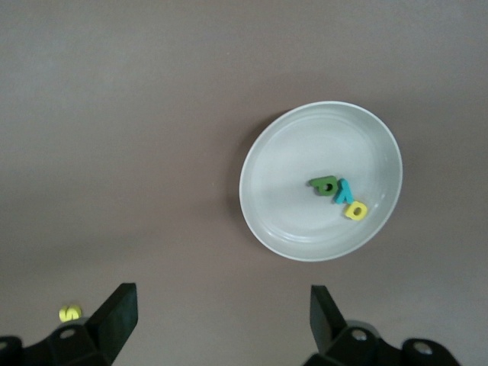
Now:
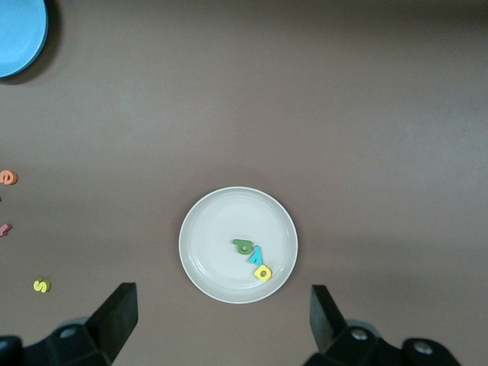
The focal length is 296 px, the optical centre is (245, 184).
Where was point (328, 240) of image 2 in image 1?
[431, 144]
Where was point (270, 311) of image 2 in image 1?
[369, 251]
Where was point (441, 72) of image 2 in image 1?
out of view
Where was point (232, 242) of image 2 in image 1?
[308, 184]
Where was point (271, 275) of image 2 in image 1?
[368, 211]
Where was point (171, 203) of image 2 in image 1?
[208, 156]
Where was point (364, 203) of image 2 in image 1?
[476, 80]
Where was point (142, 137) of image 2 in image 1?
[133, 68]
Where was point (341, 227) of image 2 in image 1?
[448, 122]
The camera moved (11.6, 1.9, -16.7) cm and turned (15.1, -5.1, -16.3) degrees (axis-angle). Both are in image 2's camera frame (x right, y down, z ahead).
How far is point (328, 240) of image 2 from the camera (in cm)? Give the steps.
Same point in image 1: (431, 144)
Lens distortion: small
With the camera's turn undone = (431, 144) rotated by (-15.1, 5.1, 16.3) degrees = (468, 284)
Shift in x = 468 − 328 = 140 px
Pixels from centre = 468 − 245 = 223 px
Depth = (focal length × move right − pixels from centre × move ahead) / shift = (296 × 11.6 − 223 × (-16.7)) / 140 = (3433.6 − (-3724.1)) / 140 = 7157.7 / 140 = 51.1 cm
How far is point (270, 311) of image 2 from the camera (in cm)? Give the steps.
Same point in image 1: (369, 251)
Lens distortion: small
With the camera's turn undone = (369, 251) rotated by (-15.1, 5.1, 16.3) degrees = (378, 388)
Shift in x = 378 − 270 = 108 px
Pixels from centre = 378 − 245 = 133 px
Depth = (focal length × move right − pixels from centre × move ahead) / shift = (296 × 11.6 − 133 × (-16.7)) / 108 = (3433.6 − (-2221.1)) / 108 = 5654.7 / 108 = 52.4 cm
